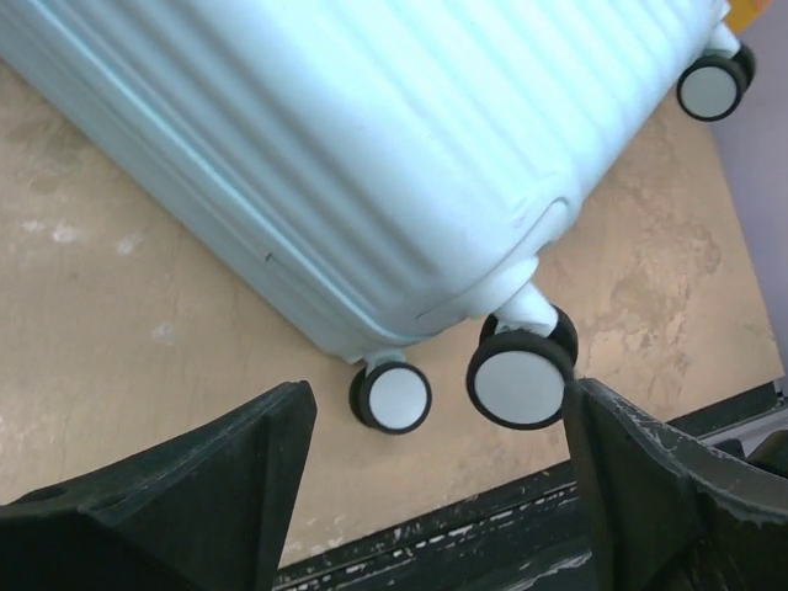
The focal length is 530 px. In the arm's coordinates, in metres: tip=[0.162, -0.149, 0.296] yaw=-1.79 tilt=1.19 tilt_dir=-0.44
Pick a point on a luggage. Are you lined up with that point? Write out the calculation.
Luggage: at (378, 140)
Going straight down, the gripper lands at: (262, 436)
Offset right in the image ~ -0.005 m (as if seen from straight overhead; perspective puts the point's pixel right of the landing spot)
Offset up in the image ~ 0.110 m
Image right, in the arm's axes = (cos(yaw), sin(yaw)) = (cos(-1.79), sin(-1.79)) = (-0.217, -0.976)
Image up, in the arm's axes = (-sin(yaw), cos(yaw)) = (0.976, -0.217)
Move = offset right * image right + offset up * image up = -0.005 * (-0.217, -0.976) + 0.110 * (0.976, -0.217) = (0.108, -0.019) m
Goal = tip + move = (0.162, -0.149) + (0.108, -0.019) = (0.270, -0.168) m
Length of the move = sqrt(0.108**2 + (-0.019)**2) = 0.110 m
Lined up (within 0.02 m)? 0.110 >= 0.02, so no
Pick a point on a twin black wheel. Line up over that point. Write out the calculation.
Twin black wheel: at (715, 80)
Going straight down, the gripper lands at: (262, 436)
Offset right in the image ~ 0.298 m
Offset up in the image ~ 0.291 m
Image right, in the arm's axes = (cos(yaw), sin(yaw)) = (cos(-1.79), sin(-1.79)) = (-0.217, -0.976)
Image up, in the arm's axes = (-sin(yaw), cos(yaw)) = (0.976, -0.217)
Move = offset right * image right + offset up * image up = 0.298 * (-0.217, -0.976) + 0.291 * (0.976, -0.217) = (0.219, -0.354) m
Goal = tip + move = (0.162, -0.149) + (0.219, -0.354) = (0.381, -0.503) m
Length of the move = sqrt(0.219**2 + (-0.354)**2) = 0.416 m
Already lined up (within 0.02 m)? 0.416 >= 0.02, so no
